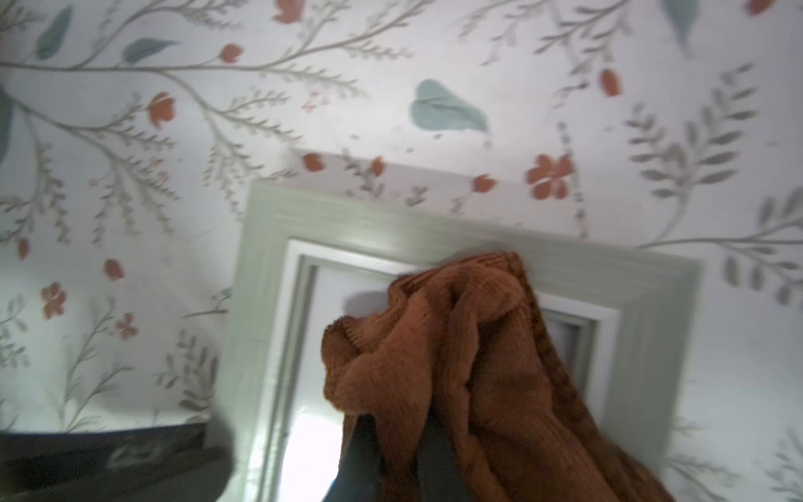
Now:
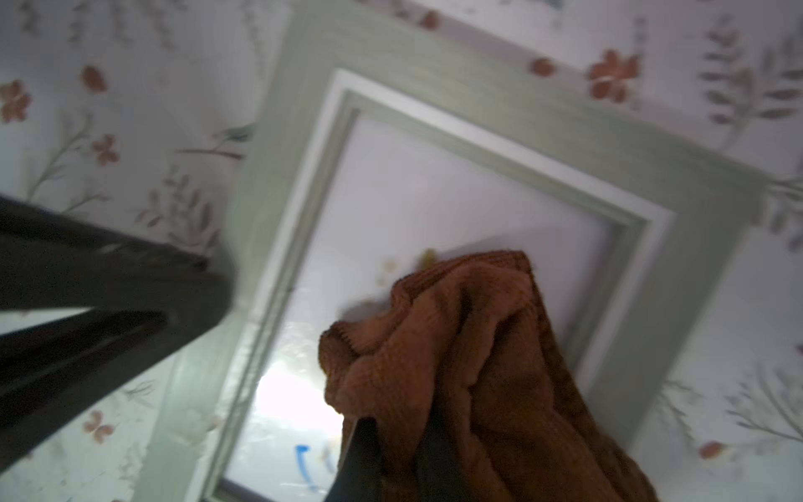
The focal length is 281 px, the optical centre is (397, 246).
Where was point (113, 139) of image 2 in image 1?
[132, 316]
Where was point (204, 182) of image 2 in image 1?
[209, 340]
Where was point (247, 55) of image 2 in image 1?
[232, 225]
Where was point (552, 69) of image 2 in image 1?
[492, 183]
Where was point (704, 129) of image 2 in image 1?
[651, 205]
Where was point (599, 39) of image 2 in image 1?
[528, 147]
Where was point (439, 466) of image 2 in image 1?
on the gripper
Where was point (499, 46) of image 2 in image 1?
[441, 173]
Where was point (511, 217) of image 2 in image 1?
hidden
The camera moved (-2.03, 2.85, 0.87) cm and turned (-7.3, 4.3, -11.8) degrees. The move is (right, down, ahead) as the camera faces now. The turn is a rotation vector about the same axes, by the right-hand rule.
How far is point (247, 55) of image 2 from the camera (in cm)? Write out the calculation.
In image 1: (232, 225)
Lens distortion: small, but non-square pixels can throw off triangulation
Estimated depth ≈ 10.8 cm
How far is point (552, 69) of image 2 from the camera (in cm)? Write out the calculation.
In image 1: (492, 183)
Lens distortion: small, but non-square pixels can throw off triangulation
Estimated depth ≈ 9.8 cm
